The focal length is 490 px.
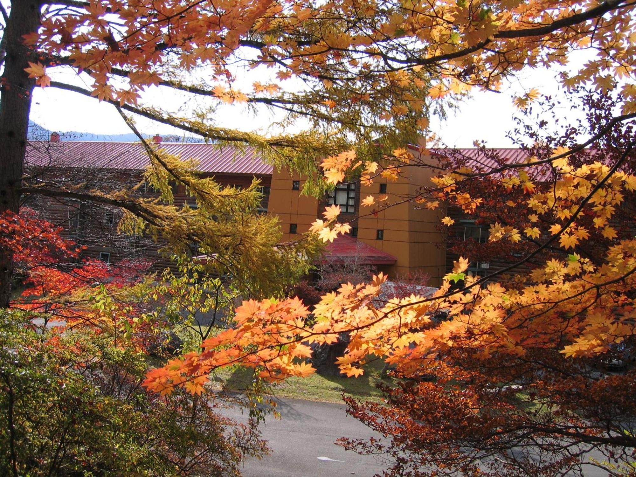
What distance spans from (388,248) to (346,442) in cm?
1334

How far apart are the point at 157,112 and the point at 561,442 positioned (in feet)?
21.6

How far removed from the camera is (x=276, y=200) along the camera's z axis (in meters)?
18.8

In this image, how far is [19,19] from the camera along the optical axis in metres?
6.39

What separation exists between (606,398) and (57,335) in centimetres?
491

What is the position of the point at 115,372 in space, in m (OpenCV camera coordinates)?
(-2.26, 1.49, 5.43)

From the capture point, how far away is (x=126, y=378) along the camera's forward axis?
563 cm

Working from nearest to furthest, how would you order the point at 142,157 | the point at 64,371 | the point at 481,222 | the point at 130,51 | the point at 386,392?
the point at 130,51 → the point at 64,371 → the point at 386,392 → the point at 481,222 → the point at 142,157

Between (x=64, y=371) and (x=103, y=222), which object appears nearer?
(x=64, y=371)

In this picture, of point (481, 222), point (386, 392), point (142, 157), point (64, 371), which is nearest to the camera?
point (64, 371)

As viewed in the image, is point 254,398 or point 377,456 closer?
point 254,398

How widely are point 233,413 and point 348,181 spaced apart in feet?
27.6

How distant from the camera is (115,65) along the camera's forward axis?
274 cm

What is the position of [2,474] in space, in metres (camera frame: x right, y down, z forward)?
(-1.86, 1.40, 2.88)

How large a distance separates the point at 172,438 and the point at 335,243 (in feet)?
44.3

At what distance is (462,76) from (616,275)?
5.04 feet

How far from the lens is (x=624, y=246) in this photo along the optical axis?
9.29 ft

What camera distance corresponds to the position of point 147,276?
7.84 m

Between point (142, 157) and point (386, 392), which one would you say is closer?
point (386, 392)

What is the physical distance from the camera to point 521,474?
548cm

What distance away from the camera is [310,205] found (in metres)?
18.4

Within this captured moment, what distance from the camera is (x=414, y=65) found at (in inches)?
104

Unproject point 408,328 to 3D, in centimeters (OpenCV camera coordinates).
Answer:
(50, 51, 272)
